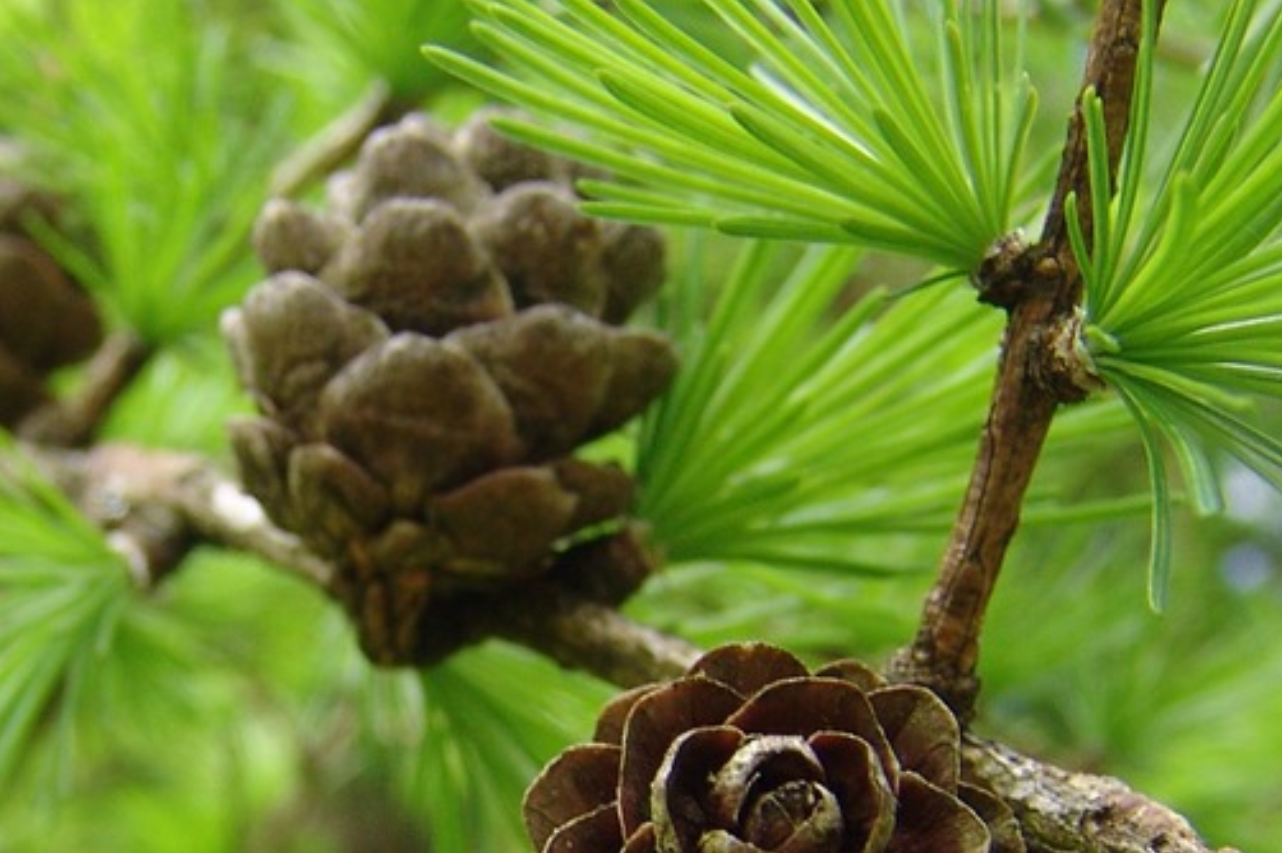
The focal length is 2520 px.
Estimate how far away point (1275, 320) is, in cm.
10.2
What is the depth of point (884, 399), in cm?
13.2
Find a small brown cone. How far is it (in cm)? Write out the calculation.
Location: (448, 384)
Opposite edges: (435, 123), (448, 652)
Span in the image = √((448 - 435)² + (652 - 123)²) = 529 px
Physical span ≈ 2.7 cm
Depth = focal length · physical span / span in the image = 2520 · 2.7 / 529 = 12.9 cm
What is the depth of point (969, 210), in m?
0.107
